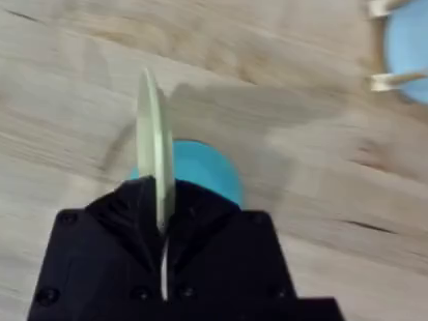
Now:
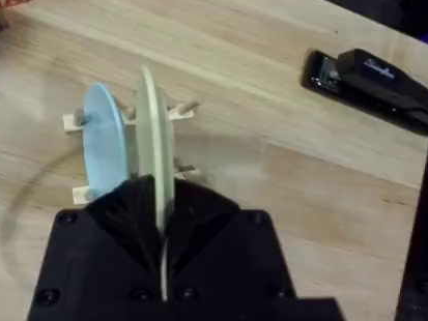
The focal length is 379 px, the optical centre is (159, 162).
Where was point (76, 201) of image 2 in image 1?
[374, 88]
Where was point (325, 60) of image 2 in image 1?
out of view
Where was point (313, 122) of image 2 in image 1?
out of view
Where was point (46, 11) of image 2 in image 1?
out of view
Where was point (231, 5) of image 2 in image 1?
out of view
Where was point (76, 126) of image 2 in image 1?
[382, 12]
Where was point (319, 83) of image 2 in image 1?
out of view
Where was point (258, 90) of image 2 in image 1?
out of view
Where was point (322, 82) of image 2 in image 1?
out of view
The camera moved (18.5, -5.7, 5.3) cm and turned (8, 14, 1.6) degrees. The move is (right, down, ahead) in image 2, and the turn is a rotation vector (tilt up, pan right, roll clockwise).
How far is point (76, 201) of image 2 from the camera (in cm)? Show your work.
Match in image 1: (374, 88)
Lens distortion: small
Corrected for the turn = (374, 88) rotated by (-8, -14, -1.6) degrees = (261, 142)
Parallax in x = 261 - 76 = 185 px
Pixels from centre = 261 - 159 = 102 px
Depth = (focal length * move right - pixels from centre * move ahead) / parallax = (379 * 18.5 - 102 * 5.3) / 185 = (7011.5 - 540.6) / 185 = 6470.9 / 185 = 35.0 cm
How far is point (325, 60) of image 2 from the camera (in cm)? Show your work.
Match in image 1: out of view, so can't triangulate
Depth ≈ 41.8 cm
